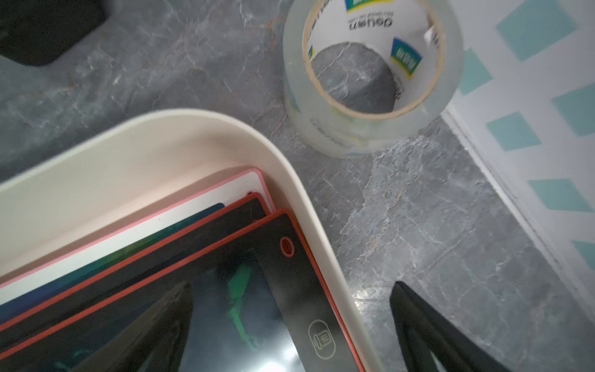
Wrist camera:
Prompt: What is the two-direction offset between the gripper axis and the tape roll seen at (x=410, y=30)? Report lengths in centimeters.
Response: Aiming the tool tip at the tape roll seen at (x=410, y=30) without moving forward requires 8 cm right and 11 cm up.

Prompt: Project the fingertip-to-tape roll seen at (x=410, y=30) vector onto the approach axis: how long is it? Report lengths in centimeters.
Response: In the gripper's forward direction, the gap from the tips to the tape roll seen at (x=410, y=30) measures 10 cm.

